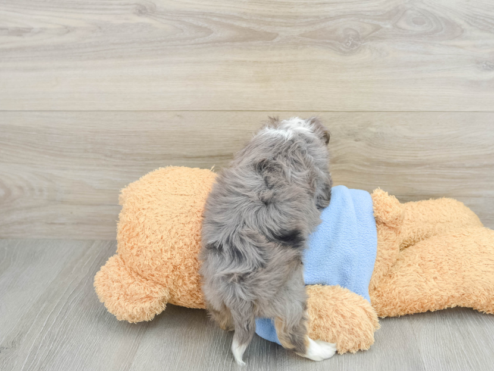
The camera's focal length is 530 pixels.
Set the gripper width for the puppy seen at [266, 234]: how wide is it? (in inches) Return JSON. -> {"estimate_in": 4.3}
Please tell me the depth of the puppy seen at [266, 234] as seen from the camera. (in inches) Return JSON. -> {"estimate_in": 21.8}
